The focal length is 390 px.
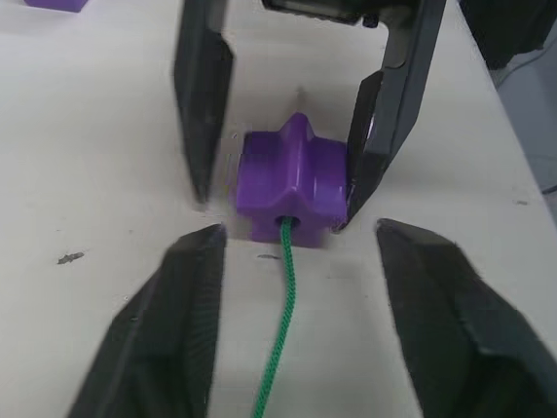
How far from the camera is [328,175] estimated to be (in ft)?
0.37

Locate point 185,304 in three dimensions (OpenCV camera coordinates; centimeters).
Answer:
(-1.6, 1.6, 6.4)

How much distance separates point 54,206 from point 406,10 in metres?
0.12

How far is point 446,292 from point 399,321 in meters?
0.02

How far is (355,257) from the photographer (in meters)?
0.12

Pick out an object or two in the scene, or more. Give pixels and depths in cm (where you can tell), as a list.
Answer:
- purple star block [292, 189]: 10.1 cm
- green lace [277, 358]

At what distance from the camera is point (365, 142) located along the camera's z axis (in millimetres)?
109

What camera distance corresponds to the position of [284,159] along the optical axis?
0.356 ft

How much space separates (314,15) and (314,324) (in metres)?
0.10

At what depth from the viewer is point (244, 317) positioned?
10.8cm

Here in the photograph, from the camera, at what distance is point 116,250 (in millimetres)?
116

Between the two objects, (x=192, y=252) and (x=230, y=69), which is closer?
(x=192, y=252)

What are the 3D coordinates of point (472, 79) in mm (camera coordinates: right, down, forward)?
(92, -62, 182)

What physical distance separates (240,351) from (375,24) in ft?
0.35

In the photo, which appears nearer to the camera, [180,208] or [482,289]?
[482,289]

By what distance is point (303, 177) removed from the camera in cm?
10.5

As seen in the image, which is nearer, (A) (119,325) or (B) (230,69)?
(A) (119,325)

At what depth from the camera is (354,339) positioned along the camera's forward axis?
10.5 cm
